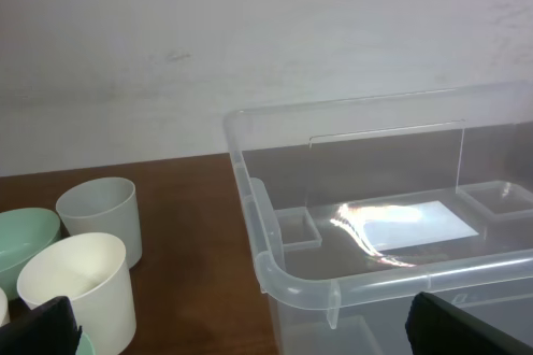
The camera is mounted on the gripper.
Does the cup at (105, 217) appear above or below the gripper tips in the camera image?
above
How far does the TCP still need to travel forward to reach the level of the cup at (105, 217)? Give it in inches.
8.2 inches
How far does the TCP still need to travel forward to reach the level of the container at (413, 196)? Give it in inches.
13.1 inches
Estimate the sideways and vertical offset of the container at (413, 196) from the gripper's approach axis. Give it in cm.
right 21.6 centimeters, down 13.4 centimeters
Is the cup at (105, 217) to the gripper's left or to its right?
left
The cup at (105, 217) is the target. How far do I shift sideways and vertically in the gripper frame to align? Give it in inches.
left 5.1 inches, down 3.7 inches
